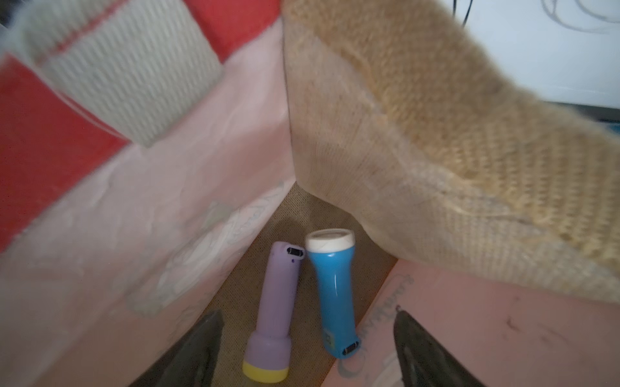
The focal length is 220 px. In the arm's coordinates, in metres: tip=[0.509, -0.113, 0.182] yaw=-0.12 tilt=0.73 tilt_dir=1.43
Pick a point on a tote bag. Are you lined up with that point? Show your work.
Tote bag: at (469, 150)
Where the gripper would land if lowered vertically: (305, 280)
Offset right in the picture ≈ 0.047 m
Offset up in the picture ≈ 0.053 m
Picture right, in the arm's axes = (cos(yaw), sin(yaw)) = (cos(-0.12), sin(-0.12)) = (0.993, -0.120)
Picture up, in the arm's axes = (-sin(yaw), cos(yaw)) = (0.120, 0.993)
Move = offset right · picture right + offset up · picture up = 0.047 · (0.993, -0.120) + 0.053 · (0.120, 0.993) = (0.053, 0.047) m
Target = tip + move = (0.509, -0.113) + (0.053, 0.047) = (0.562, -0.066) m
Distance to move = √(0.053² + 0.047²) = 0.071 m
Lined up (within 0.02 m)? 0.071 ≥ 0.02, so no
